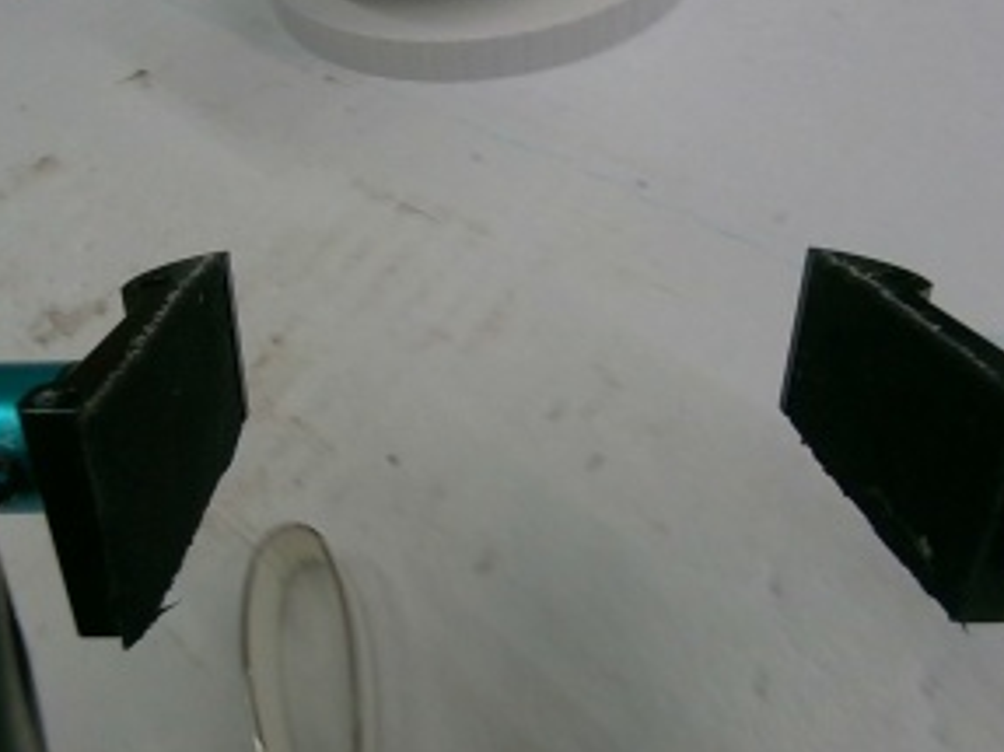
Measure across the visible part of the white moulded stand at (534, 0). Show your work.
Physical size ≈ 14.3 cm
Endpoints: (274, 0), (676, 0)
Apparent size = 676 − 274 = 402 px
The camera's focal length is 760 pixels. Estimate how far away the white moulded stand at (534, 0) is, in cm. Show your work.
Distance = focal length × physical size ÷ apparent size = 760 × 14.3 ÷ 402 = 27.0 cm
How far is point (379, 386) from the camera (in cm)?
18.2
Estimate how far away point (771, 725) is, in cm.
13.0
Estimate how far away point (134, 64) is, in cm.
28.3
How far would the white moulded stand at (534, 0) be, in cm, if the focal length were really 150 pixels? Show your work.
Distance = focal length × physical size ÷ apparent size = 150 × 14.3 ÷ 402 = 5.3 cm
